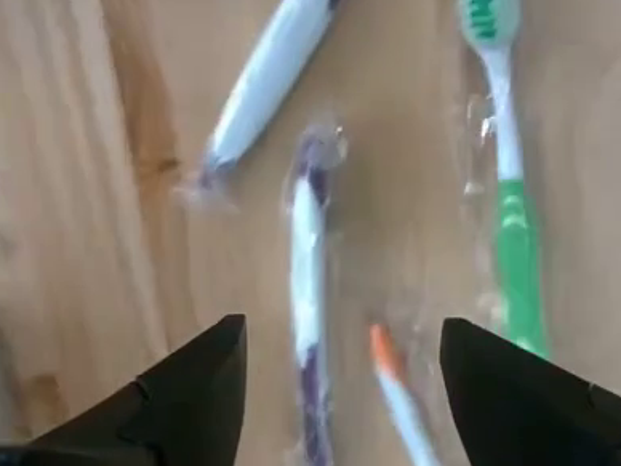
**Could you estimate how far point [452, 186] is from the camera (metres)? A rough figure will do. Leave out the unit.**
0.16

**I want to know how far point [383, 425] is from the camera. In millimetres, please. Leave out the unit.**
178

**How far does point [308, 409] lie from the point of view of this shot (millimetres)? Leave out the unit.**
174

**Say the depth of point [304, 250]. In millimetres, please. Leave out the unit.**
160

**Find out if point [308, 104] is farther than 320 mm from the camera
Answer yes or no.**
No

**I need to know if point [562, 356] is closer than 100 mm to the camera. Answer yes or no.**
No

